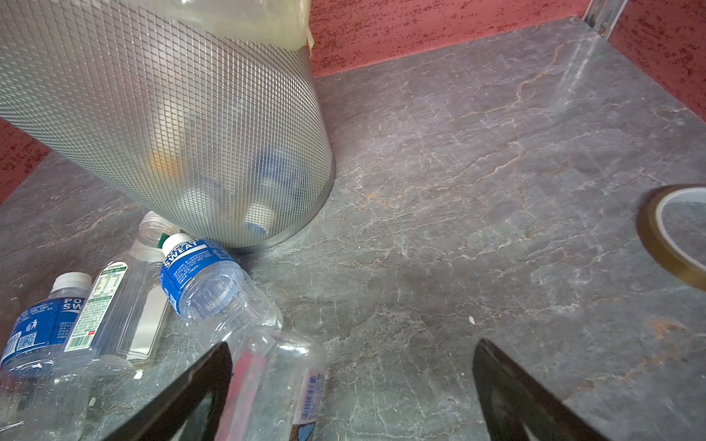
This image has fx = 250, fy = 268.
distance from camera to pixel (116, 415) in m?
Its depth is about 0.234 meters.

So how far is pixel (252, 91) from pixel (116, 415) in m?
About 0.305 meters, straight-line.

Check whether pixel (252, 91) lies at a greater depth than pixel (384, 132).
No.

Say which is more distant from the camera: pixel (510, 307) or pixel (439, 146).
The more distant is pixel (439, 146).

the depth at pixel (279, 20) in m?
That's 0.142 meters.

